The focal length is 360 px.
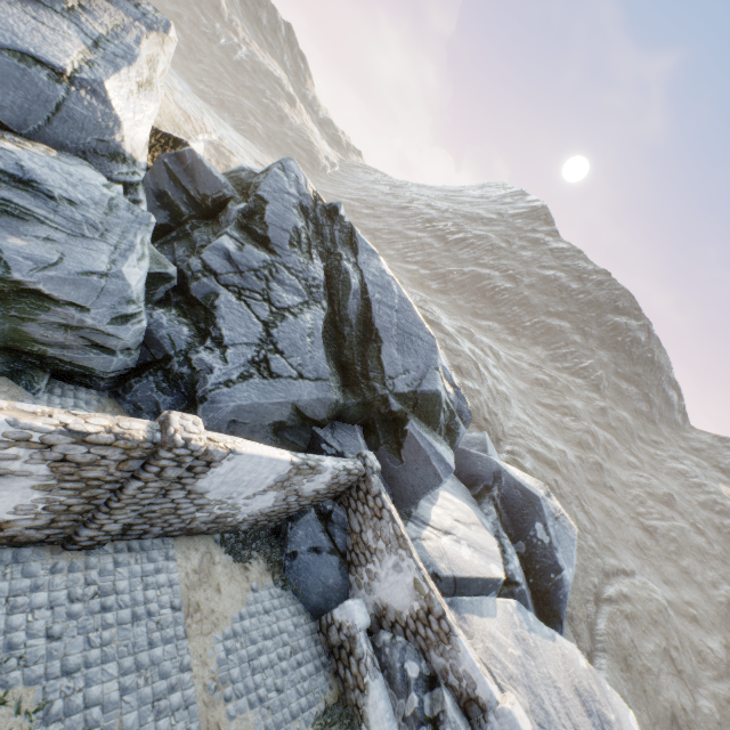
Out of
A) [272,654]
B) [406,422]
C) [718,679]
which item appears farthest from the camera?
[718,679]

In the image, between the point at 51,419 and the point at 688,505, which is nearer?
the point at 51,419

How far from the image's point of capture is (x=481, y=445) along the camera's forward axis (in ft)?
71.1

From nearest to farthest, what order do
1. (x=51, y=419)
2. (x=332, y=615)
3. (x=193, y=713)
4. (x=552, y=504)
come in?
(x=51, y=419) < (x=193, y=713) < (x=332, y=615) < (x=552, y=504)

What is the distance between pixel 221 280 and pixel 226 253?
1.12 m

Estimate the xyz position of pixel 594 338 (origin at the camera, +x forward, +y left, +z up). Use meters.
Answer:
(77.62, -48.88, 5.70)

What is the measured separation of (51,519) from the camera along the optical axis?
5895 mm

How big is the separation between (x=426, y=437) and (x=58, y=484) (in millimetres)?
10094

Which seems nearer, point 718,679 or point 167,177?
point 167,177

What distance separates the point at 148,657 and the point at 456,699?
6578 mm

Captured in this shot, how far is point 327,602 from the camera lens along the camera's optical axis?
32.1ft

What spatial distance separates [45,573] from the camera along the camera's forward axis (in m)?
6.06

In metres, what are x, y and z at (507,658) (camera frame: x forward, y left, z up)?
(10.65, -4.14, -8.57)

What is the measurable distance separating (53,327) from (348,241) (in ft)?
35.4

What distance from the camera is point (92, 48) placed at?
10562mm

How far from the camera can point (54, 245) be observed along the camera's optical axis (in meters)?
7.55

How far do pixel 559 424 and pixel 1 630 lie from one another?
187ft

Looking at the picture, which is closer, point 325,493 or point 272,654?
point 272,654

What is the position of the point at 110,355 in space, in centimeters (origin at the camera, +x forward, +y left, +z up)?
(863, 603, 23)

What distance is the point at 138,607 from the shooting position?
6738mm

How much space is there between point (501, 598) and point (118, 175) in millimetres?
18082

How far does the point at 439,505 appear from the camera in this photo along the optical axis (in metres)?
14.2

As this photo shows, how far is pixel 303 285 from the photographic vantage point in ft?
42.1
